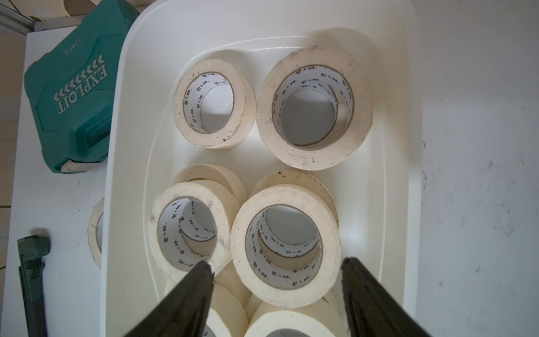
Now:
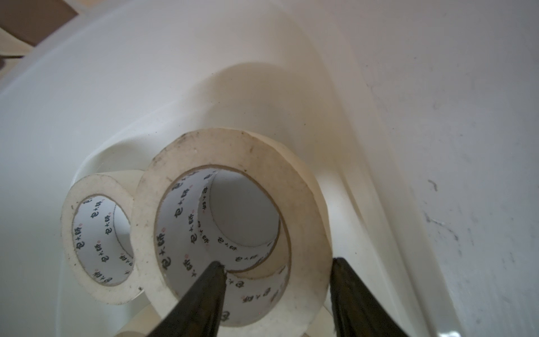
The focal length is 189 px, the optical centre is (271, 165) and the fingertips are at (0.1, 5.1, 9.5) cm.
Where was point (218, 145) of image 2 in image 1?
[333, 56]
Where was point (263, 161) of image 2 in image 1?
[354, 71]
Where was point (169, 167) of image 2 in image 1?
[300, 60]
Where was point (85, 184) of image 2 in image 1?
[209, 63]
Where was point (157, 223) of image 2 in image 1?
[279, 87]
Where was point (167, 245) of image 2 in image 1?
[276, 104]
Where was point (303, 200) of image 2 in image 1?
[368, 96]
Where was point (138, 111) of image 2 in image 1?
[257, 34]
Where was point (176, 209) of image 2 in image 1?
[285, 88]
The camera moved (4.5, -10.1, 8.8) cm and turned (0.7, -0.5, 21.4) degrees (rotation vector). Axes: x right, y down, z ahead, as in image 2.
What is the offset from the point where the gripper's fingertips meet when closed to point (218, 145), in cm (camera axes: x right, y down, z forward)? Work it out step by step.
Same point in image 1: (333, 56)
Lens distortion: small, but non-square pixels can throw off triangulation
Depth by eye ~ 9.2 cm
Right of the camera = (x - centre x) * depth / focal length = (218 - 271) * 9.2 / 189 = -2.6 cm
Down from the camera = (y - centre y) * depth / focal length = (145 - 165) * 9.2 / 189 = -1.0 cm
From the fingertips = (right, down, depth) - fingertips = (-2.6, -1.0, 9.2) - (0.1, 5.1, 9.5) = (-2.7, -6.1, -0.3) cm
Is that point where the fingertips would close? no
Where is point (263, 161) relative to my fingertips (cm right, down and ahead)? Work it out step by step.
Same point in image 1: (354, 71)
Lens distortion: small, but non-square pixels can throw off triangulation
Depth by eye ~ 8.7 cm
Right of the camera = (x - centre x) * depth / focal length = (263 - 271) * 8.7 / 189 = -0.4 cm
Down from the camera = (y - centre y) * depth / focal length = (161 - 165) * 8.7 / 189 = -0.2 cm
From the fingertips = (right, down, depth) - fingertips = (-0.4, -0.2, 8.7) - (0.1, 5.1, 9.5) = (-0.5, -5.3, -0.8) cm
Is that point where the fingertips would close? no
